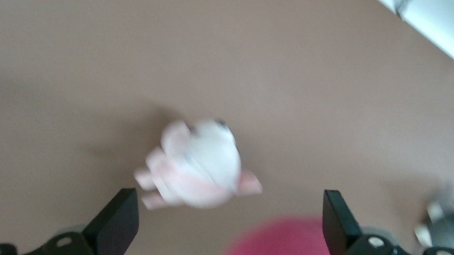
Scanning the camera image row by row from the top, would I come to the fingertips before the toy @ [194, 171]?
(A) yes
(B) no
(B) no
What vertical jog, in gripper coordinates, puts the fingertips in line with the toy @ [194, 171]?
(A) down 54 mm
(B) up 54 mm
(A) down 54 mm
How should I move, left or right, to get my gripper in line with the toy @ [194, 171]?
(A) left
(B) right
(A) left
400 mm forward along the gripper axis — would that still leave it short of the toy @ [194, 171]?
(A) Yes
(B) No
(B) No
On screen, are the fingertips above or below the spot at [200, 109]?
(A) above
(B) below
(B) below
